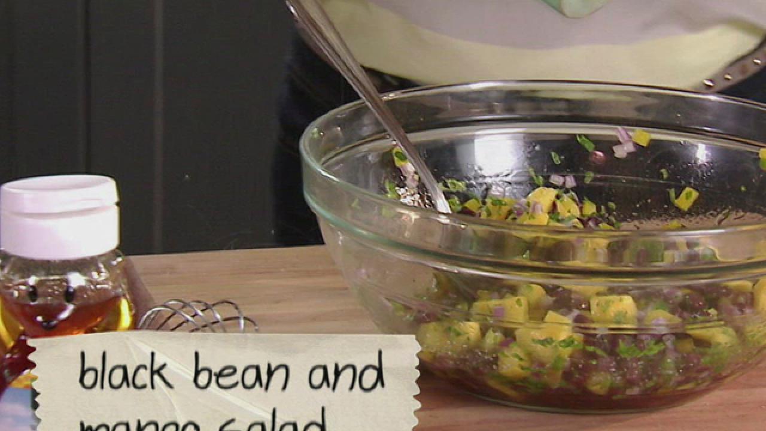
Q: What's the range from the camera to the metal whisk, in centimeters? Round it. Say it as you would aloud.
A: Sixty-nine centimetres.
